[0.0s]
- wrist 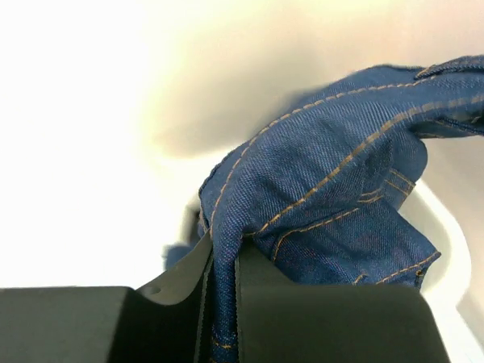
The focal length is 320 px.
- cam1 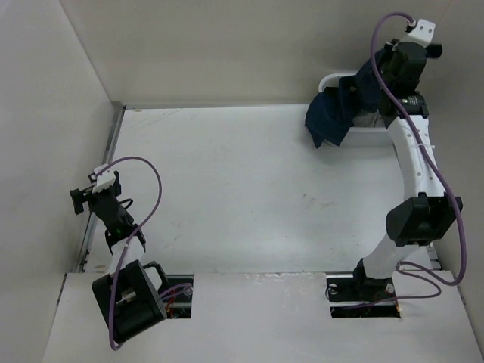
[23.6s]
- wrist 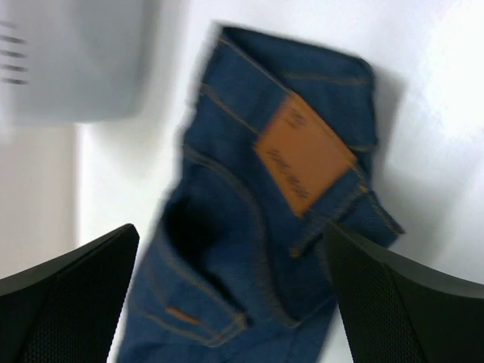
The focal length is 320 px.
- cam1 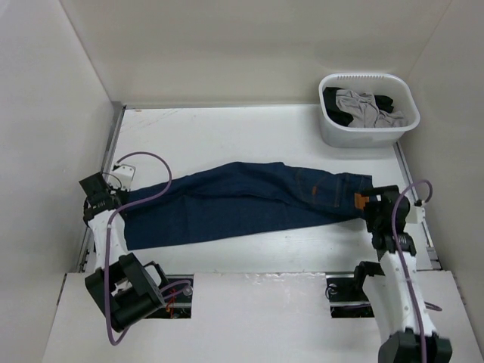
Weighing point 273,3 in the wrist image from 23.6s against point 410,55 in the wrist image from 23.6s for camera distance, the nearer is point 410,55 in the wrist image from 23.6s.
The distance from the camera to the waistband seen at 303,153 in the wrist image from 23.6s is 0.212 meters.
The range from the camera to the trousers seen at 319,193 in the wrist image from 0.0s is 0.114 meters.
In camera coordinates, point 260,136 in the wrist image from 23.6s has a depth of 0.235 meters.
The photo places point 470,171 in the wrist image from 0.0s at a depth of 0.350 meters.
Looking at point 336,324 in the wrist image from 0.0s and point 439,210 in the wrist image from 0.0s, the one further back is point 439,210 in the wrist image from 0.0s.
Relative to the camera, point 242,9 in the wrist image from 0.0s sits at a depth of 0.310 meters.
